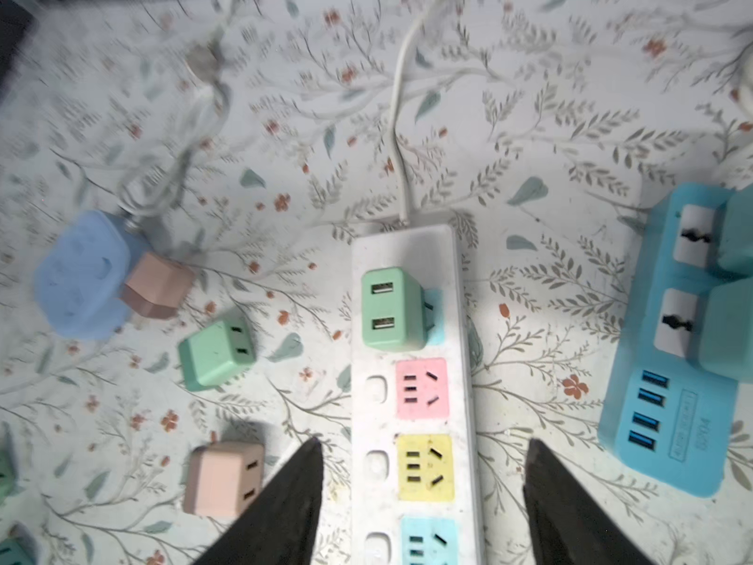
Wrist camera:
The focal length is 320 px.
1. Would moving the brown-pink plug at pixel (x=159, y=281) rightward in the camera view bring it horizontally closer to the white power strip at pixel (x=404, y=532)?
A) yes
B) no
A)
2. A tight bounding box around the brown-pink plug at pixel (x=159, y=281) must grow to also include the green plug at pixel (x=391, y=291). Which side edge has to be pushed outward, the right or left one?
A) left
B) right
B)
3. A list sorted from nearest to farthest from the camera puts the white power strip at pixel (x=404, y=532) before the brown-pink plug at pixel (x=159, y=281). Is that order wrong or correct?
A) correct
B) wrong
A)
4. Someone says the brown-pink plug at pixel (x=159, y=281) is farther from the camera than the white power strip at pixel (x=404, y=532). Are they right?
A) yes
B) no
A)
